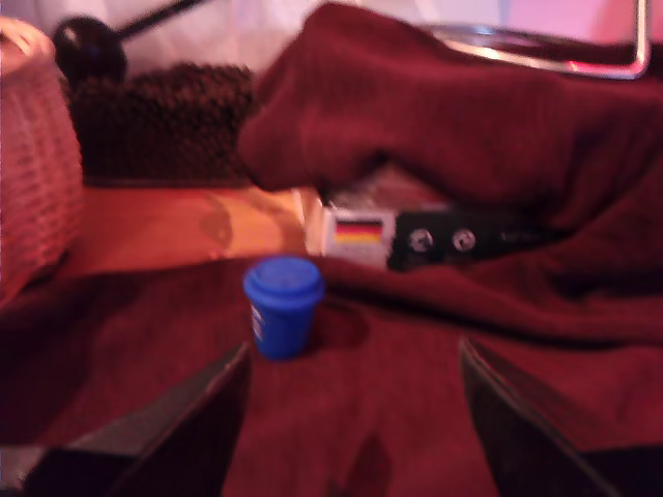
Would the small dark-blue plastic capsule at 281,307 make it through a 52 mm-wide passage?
Yes.
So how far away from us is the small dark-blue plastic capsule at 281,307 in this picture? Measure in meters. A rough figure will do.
Approximately 0.20 m.
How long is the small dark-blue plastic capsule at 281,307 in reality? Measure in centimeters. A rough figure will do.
Approximately 5 cm.
